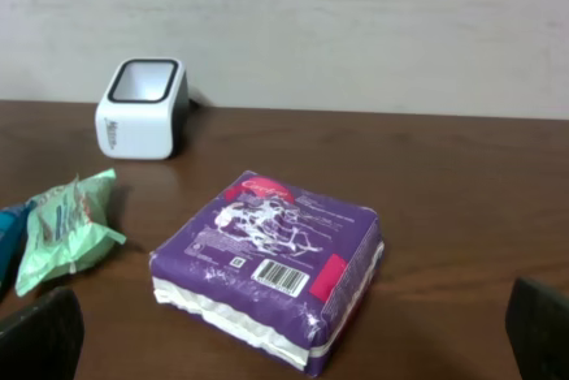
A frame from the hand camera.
Is the gripper pointing at the barcode @ (283, 279) tightly enough, meaning within 4.2 cm? Reply YES or NO. -> NO
Approach-axis distance from fingertips to the barcode @ (283, 279), please. -> 12.9 cm
